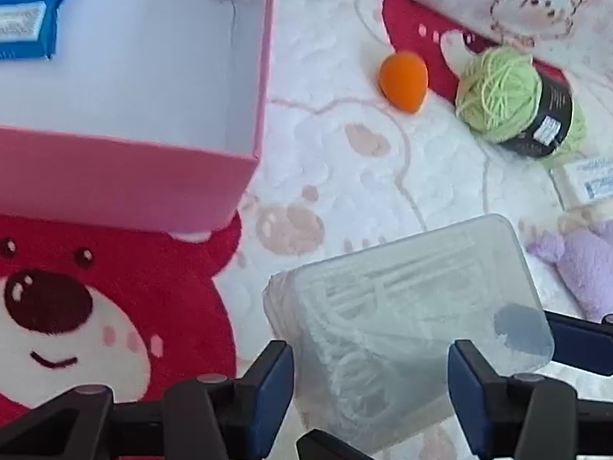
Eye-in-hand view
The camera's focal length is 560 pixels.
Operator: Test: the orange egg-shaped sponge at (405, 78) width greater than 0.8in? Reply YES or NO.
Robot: YES
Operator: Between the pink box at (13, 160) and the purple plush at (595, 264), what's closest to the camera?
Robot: The pink box is closer to the camera.
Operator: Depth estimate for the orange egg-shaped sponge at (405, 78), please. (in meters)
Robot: Depth: 0.435m.
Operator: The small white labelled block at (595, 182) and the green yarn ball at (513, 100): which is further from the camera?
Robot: The farther one is the small white labelled block.
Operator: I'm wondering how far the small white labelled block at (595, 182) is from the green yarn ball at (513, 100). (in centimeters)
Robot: Best guess: 13.2cm.
